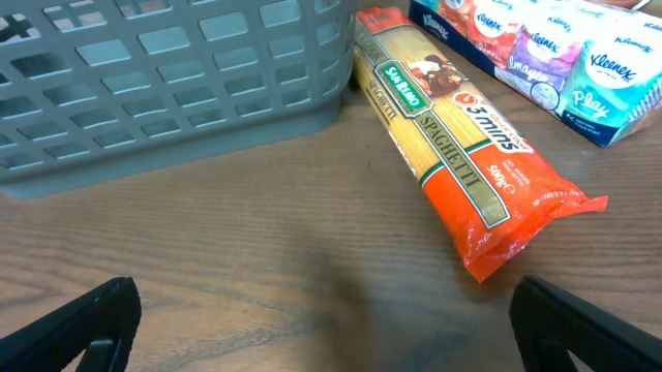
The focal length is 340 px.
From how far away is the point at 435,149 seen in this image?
24.2cm

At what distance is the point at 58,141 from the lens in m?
0.245

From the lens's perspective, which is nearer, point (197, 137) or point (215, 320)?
point (215, 320)

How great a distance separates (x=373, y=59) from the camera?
0.318 metres

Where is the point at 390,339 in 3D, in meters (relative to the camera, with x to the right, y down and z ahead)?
(0.037, 0.091, 0.195)

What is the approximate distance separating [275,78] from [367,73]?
0.108 m

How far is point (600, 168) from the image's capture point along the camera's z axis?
0.250 m

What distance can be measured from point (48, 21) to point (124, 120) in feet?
0.254

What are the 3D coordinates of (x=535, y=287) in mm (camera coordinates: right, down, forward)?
(52, 26, 83)

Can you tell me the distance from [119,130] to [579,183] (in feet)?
1.142

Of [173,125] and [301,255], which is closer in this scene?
[301,255]

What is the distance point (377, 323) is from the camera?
202 millimetres

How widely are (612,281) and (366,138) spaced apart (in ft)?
0.640

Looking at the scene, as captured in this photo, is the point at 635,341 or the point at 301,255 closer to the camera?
the point at 635,341

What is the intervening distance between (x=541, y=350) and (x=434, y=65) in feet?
0.862

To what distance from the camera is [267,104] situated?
0.268m

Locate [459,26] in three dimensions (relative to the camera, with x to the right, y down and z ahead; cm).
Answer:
(13.2, -15.8, 33.3)

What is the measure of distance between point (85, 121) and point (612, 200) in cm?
37.8

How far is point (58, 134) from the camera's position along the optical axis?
0.788ft

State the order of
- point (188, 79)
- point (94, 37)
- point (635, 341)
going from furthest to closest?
1. point (188, 79)
2. point (94, 37)
3. point (635, 341)

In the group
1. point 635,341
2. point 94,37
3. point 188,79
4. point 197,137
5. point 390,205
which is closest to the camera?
point 635,341

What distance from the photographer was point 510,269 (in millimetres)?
212

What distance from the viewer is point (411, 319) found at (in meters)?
0.200
